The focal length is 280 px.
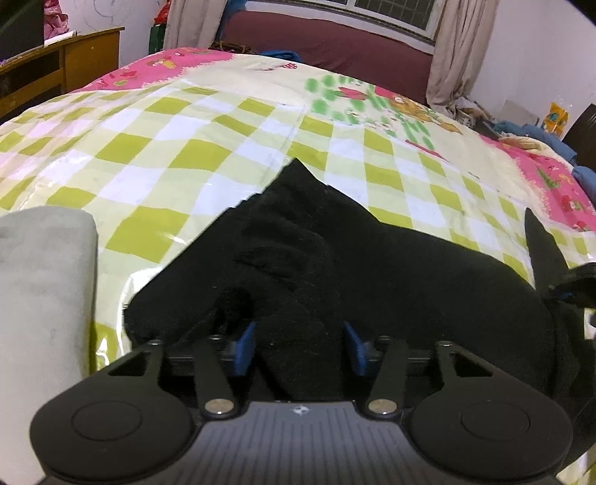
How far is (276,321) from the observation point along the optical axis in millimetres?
135

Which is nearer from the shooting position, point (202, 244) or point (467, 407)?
point (467, 407)

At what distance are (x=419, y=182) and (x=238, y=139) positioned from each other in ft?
0.86

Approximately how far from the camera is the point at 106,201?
0.663ft

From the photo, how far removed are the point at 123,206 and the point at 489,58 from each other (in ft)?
8.06

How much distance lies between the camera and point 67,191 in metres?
0.20

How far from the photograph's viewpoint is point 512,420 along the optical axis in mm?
43

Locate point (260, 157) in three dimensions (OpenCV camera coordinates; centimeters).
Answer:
(-4.6, -11.8, 30.0)

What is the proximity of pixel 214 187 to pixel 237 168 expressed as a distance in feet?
0.13

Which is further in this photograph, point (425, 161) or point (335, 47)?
point (335, 47)

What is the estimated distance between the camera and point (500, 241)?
338 mm

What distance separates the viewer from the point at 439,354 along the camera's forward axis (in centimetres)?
8.4

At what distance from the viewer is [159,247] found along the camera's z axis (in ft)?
0.60

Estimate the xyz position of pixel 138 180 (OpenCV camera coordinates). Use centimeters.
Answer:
(-15.7, -7.8, 22.6)

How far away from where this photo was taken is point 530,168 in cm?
64.9

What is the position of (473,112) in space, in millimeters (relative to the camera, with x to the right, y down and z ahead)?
(1204, -1041, 1459)

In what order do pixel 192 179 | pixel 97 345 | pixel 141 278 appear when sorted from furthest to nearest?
pixel 192 179 > pixel 141 278 > pixel 97 345

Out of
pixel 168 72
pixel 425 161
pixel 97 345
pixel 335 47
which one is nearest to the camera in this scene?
pixel 97 345

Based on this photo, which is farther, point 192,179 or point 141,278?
point 192,179

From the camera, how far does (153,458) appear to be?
39mm

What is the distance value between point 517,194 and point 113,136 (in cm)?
82.7

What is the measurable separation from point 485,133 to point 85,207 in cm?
180.4

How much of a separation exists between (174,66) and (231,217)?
778 mm
